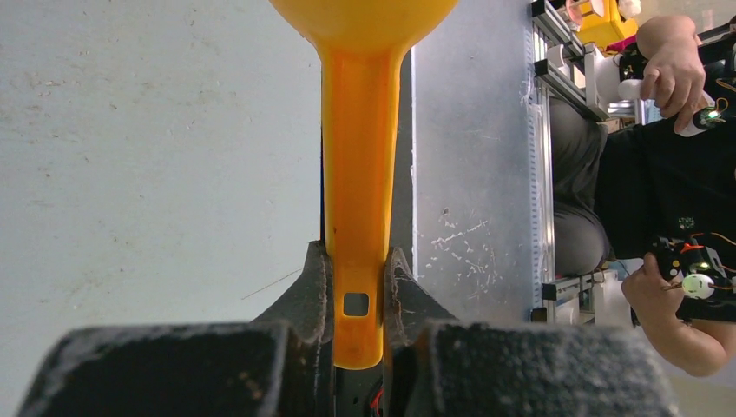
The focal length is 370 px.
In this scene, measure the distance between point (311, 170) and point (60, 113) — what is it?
0.17m

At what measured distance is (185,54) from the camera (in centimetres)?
25.4

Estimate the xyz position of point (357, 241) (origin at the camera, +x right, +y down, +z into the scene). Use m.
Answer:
(-0.004, 0.010, 0.115)

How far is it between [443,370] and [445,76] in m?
0.50

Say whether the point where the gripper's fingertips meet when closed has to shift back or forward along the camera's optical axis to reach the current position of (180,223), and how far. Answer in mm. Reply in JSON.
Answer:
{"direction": "forward", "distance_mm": 97}

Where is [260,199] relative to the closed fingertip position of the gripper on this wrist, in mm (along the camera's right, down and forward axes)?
(-83, -26, 141)

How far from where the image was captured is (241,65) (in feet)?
0.93

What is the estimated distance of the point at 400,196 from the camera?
408 millimetres

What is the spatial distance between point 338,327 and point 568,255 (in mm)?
830

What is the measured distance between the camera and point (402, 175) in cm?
41.1

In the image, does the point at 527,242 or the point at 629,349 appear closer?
the point at 629,349

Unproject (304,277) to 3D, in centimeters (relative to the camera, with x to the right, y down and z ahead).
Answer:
(-1.9, 1.9, 10.4)

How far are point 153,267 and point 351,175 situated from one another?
18.8 cm

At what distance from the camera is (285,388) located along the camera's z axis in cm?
3.9

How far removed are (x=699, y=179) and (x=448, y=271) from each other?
704 mm

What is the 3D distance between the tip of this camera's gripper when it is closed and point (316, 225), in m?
0.18

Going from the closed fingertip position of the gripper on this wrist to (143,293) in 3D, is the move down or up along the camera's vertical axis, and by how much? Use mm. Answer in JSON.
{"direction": "down", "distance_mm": 34}

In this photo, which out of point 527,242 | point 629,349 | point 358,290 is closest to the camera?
point 629,349

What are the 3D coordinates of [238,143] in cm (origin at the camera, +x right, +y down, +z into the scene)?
(-9.9, -4.9, 27.9)

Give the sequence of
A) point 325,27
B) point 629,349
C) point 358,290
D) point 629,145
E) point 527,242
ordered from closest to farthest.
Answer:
point 629,349, point 325,27, point 358,290, point 527,242, point 629,145

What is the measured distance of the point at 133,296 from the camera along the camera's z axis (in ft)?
0.74

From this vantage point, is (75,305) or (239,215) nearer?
(75,305)

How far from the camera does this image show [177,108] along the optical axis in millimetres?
249

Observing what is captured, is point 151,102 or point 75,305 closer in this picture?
point 75,305

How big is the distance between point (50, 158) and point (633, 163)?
106.5 centimetres

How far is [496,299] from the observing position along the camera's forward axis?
0.56 meters

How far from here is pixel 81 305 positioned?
0.21 m
